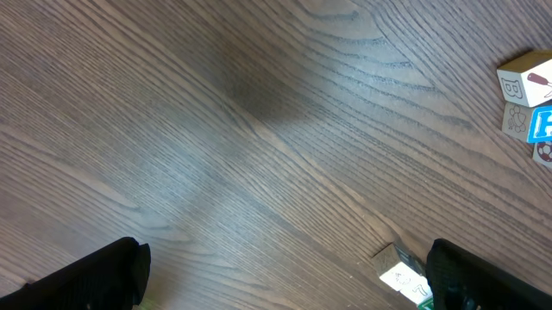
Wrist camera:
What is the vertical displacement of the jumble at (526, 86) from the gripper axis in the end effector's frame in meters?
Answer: up: 0.027 metres
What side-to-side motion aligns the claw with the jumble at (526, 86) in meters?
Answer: right: 0.189 metres
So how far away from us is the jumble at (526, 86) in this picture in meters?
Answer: 0.209 metres
